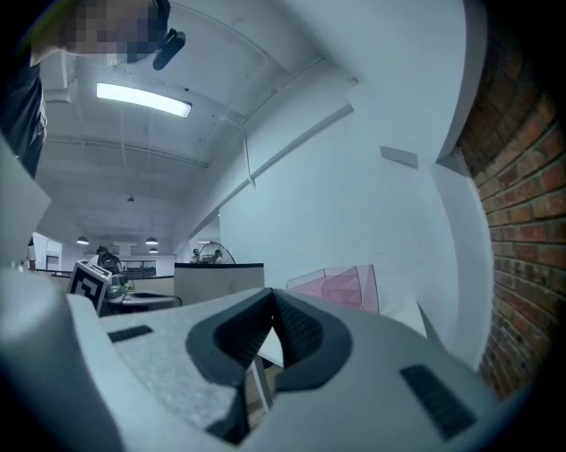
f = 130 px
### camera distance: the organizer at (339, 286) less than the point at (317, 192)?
Yep

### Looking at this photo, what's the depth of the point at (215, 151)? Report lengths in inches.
Estimated at 89.5 in.

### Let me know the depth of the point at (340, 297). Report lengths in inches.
The camera is 20.2 in from the point at (340, 297).

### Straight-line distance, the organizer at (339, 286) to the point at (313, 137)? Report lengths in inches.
44.4 in

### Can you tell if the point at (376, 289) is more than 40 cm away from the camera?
Yep

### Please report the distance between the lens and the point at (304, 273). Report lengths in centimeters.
Maybe 102.5 cm.

